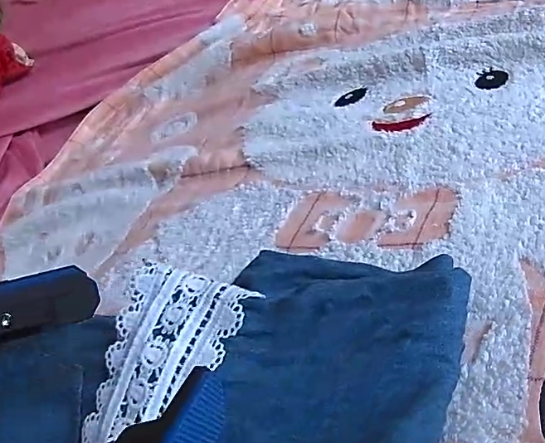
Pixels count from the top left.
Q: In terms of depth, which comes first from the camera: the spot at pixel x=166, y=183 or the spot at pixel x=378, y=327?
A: In the comparison between the spot at pixel x=166, y=183 and the spot at pixel x=378, y=327, the closer to the camera is the spot at pixel x=378, y=327.
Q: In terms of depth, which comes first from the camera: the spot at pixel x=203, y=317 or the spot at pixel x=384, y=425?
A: In the comparison between the spot at pixel x=203, y=317 and the spot at pixel x=384, y=425, the closer to the camera is the spot at pixel x=384, y=425.
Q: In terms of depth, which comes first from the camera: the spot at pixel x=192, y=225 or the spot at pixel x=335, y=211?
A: In the comparison between the spot at pixel x=192, y=225 and the spot at pixel x=335, y=211, the closer to the camera is the spot at pixel x=335, y=211.
